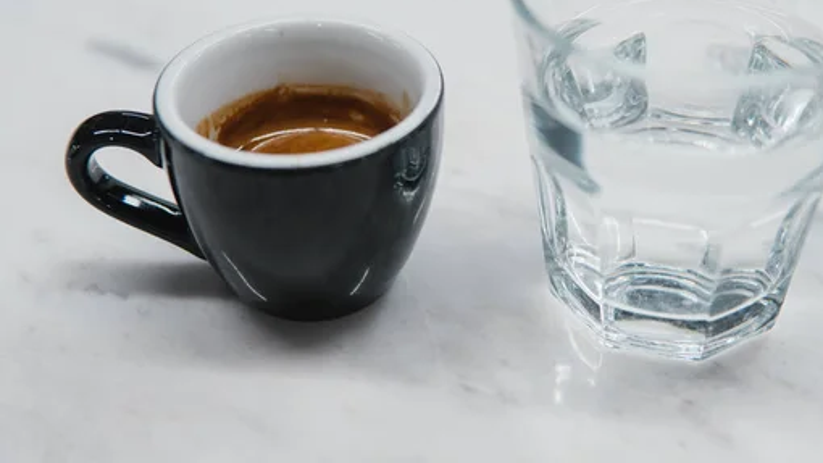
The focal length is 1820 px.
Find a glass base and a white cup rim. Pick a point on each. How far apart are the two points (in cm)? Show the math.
Glass base: at (667, 325), depth ≈ 41.6 cm
White cup rim: at (294, 158), depth ≈ 38.6 cm
Gap across the image ≈ 9.1 cm
Depth gap = 41.6 - 38.6 = 3.0 cm
Straight-line distance = sqrt(gap across the image^2 + depth gap^2) = sqrt(9.1^2 + 3.0^2) = 9.6 cm
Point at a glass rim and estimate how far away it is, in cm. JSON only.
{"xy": [726, 78], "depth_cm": 36.9}
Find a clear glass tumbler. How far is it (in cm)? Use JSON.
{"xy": [686, 110], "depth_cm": 42.9}
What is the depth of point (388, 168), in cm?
39.3
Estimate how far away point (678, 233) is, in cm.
40.5
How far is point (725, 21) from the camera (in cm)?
45.1
